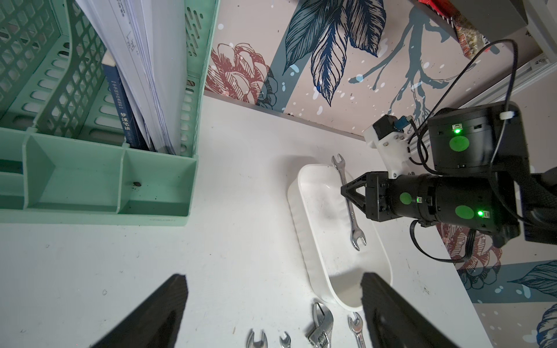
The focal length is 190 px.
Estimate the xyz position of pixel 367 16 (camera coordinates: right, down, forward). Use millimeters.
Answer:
(204, -315, 428)

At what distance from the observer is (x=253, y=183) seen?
0.403 metres

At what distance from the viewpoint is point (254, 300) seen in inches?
12.02

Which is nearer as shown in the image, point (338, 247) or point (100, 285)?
point (100, 285)

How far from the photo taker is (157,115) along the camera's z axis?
0.238 m

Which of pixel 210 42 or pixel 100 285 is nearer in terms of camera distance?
pixel 100 285

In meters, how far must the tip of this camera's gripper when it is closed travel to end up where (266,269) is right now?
0.263

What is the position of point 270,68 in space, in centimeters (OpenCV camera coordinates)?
(-1.1, -23.6, 48.8)

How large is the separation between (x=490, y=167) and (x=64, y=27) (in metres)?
0.644

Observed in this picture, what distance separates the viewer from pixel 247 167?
0.415 meters

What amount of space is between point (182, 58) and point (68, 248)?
1.058ft

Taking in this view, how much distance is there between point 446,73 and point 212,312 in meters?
0.812

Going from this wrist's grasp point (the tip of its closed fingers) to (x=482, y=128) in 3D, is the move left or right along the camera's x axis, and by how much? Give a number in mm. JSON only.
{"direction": "right", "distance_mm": 187}

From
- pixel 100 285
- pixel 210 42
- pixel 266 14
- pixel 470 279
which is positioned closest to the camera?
pixel 100 285

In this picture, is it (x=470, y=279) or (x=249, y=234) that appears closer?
(x=249, y=234)

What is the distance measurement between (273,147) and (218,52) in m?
0.234

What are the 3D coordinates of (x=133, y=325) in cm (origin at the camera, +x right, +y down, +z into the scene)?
(-4.7, 4.8, 6.4)

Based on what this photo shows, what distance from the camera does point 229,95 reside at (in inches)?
20.36

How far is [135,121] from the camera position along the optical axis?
0.230 m

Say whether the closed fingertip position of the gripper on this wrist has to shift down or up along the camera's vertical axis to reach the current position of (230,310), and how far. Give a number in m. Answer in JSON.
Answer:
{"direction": "down", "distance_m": 0.142}

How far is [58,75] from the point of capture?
1.066 feet

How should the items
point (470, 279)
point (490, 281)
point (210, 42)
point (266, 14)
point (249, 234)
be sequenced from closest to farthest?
1. point (210, 42)
2. point (249, 234)
3. point (266, 14)
4. point (490, 281)
5. point (470, 279)

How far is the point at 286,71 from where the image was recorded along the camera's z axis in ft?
1.643

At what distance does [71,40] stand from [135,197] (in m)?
0.204

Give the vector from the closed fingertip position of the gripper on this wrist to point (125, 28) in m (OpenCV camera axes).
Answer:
(-0.124, -0.160, 0.066)

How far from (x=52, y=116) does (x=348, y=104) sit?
2.119 ft

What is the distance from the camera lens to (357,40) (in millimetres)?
469
